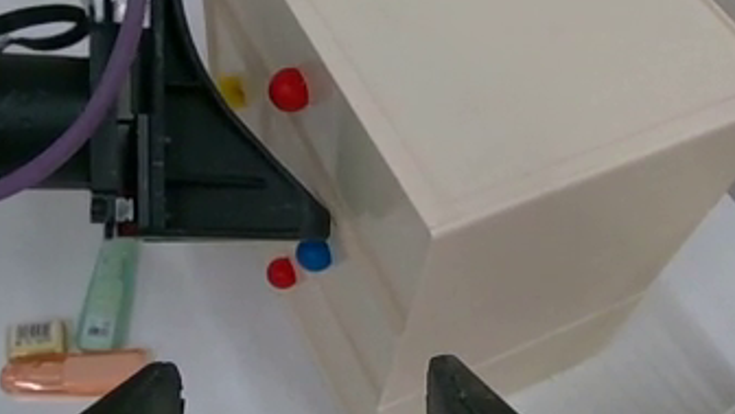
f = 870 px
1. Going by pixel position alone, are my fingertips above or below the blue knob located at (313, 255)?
below
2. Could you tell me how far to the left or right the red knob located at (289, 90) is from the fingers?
0.013 m left
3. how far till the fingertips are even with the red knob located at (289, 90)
~0.213 m
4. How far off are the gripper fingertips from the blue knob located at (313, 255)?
~0.273 m
